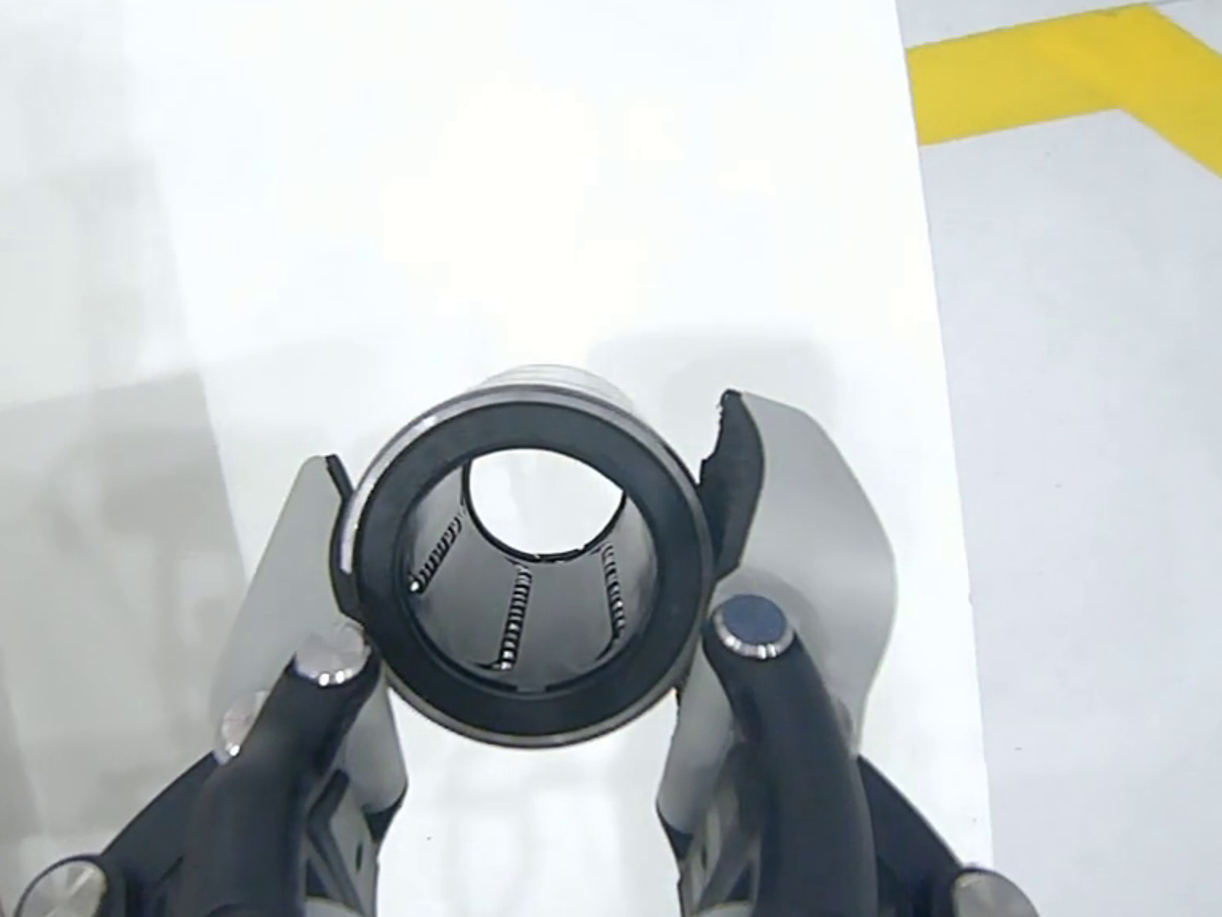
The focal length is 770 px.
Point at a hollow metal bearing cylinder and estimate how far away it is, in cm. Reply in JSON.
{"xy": [502, 641], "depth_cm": 11.2}
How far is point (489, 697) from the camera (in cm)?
10.2
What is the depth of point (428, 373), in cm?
23.6
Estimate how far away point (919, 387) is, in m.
0.22
